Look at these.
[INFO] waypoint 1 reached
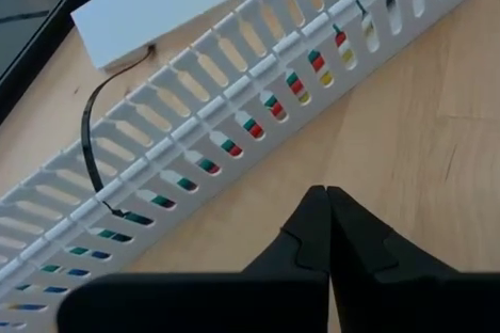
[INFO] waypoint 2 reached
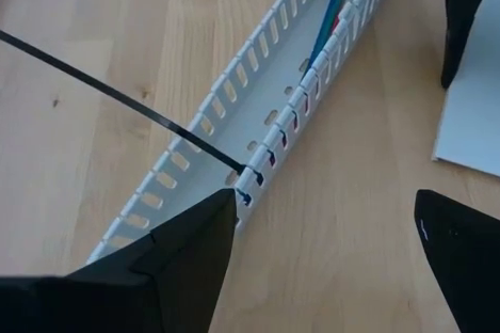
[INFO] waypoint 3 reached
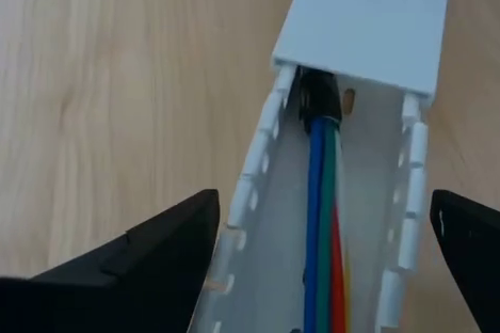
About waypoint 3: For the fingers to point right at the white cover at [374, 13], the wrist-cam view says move up.
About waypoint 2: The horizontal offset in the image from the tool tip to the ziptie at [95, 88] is 172 millimetres to the left.
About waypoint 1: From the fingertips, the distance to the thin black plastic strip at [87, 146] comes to 134 millimetres.
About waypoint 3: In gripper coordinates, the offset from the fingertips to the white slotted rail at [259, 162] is 22 millimetres to the left, 14 millimetres up and 0 millimetres back.
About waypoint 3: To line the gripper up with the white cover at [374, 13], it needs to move 17 millimetres to the right.
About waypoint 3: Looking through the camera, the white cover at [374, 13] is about 123 millimetres away.
